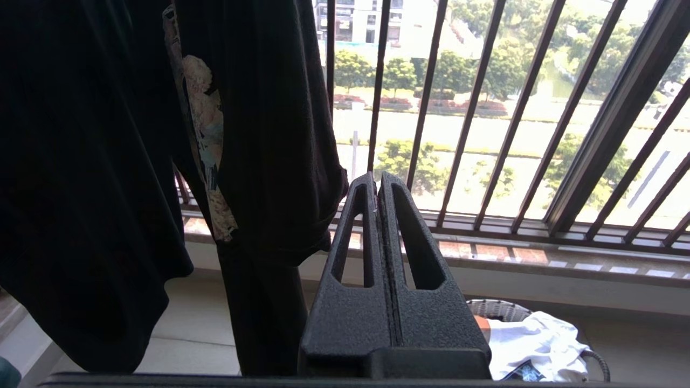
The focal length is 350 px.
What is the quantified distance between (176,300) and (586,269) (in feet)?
5.077

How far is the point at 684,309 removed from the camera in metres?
1.299

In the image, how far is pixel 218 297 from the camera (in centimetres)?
142.1

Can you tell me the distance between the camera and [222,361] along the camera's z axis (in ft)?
4.088

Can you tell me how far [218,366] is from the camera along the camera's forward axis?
1233 millimetres

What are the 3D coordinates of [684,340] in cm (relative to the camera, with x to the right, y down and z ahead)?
(126.9, 53.5, 128.4)

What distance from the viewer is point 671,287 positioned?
1224 mm

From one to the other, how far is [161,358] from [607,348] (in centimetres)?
161.2

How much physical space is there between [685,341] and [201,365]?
1.768m

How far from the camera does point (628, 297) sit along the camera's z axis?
129.0cm

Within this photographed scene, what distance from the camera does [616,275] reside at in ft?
3.995

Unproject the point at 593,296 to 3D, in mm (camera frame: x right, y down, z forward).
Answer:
(948, 377, 1306)

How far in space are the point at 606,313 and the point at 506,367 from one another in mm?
849

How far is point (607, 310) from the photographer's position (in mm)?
1345

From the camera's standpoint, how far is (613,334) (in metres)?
1.295

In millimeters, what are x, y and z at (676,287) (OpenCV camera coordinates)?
(1182, 321, 1221)
